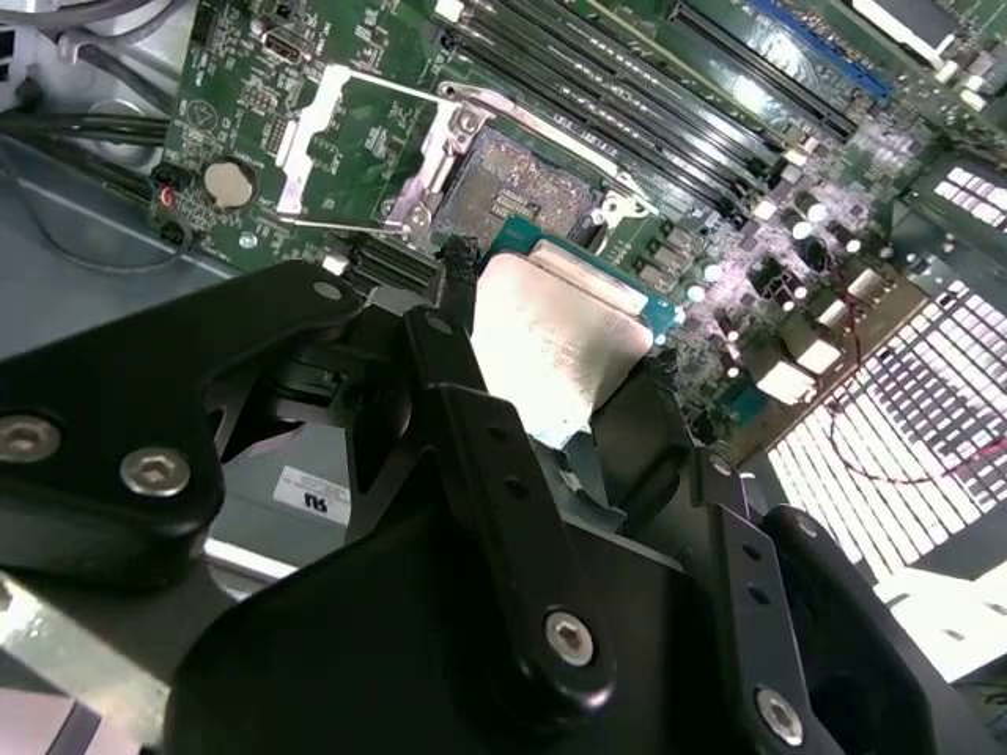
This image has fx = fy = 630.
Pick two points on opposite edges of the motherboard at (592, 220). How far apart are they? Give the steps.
Real size ≈ 32.9 cm
Opposite edges: (154, 220), (888, 220)
Size in the image = 888 - 154 = 734 px
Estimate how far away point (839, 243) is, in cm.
27.9
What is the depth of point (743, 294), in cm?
29.8
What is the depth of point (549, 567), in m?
0.068
